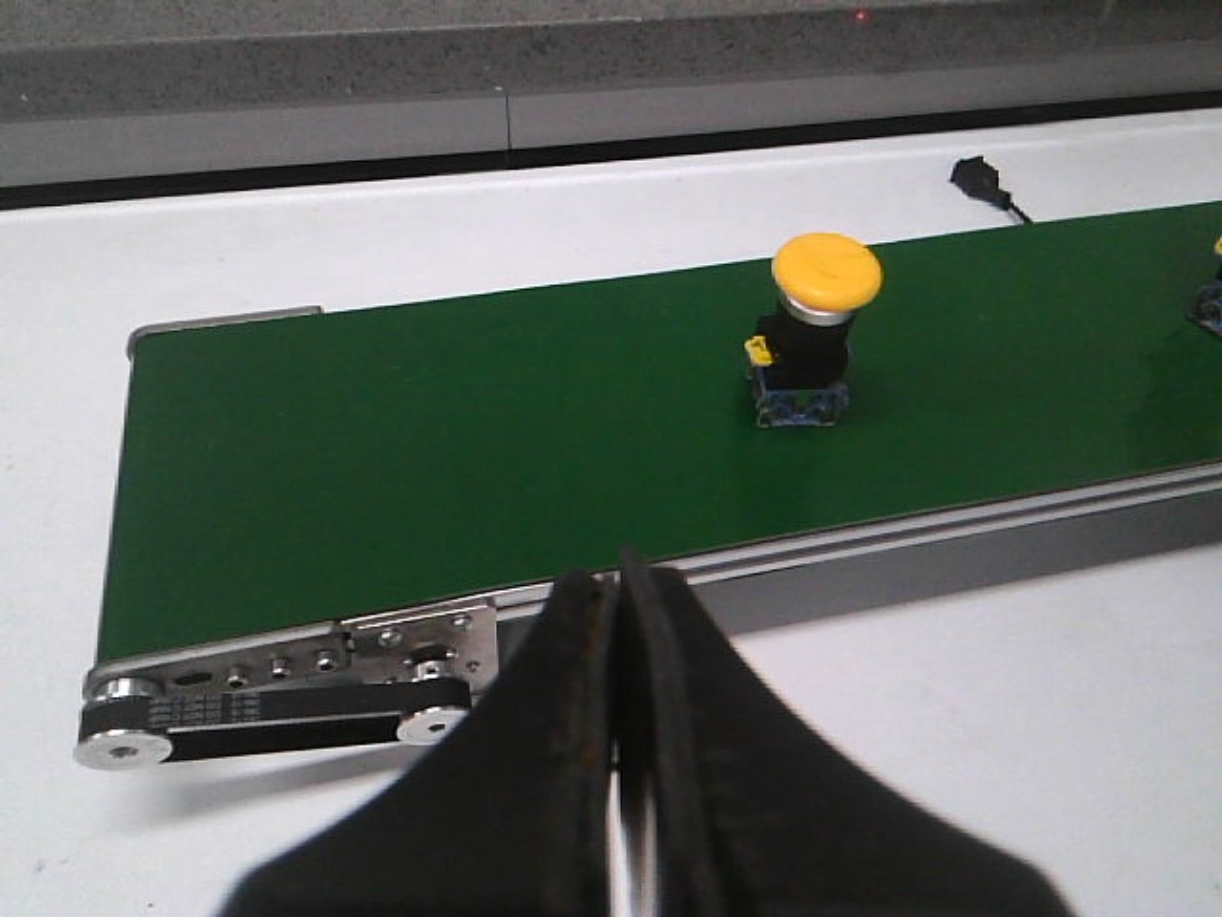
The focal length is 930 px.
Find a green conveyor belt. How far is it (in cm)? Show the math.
Pixel: (346, 463)
Endpoints: (120, 499), (1185, 308)
Size in pixels = √((1185 - 120)² + (499 - 308)²) = 1082 px
Physical size ≈ 45.2 cm
Distance = focal length × physical size / size in pixels = 930 × 45.2 / 1082 = 38.9 cm
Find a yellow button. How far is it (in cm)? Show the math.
Pixel: (825, 272)
Endpoints: (772, 273), (881, 273)
Size in pixels = 881 - 772 = 109 px
Physical size ≈ 3.7 cm
Distance = focal length × physical size / size in pixels = 930 × 3.7 / 109 = 31.6 cm
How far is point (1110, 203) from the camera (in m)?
0.591
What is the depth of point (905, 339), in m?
0.409
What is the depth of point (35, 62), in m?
0.480
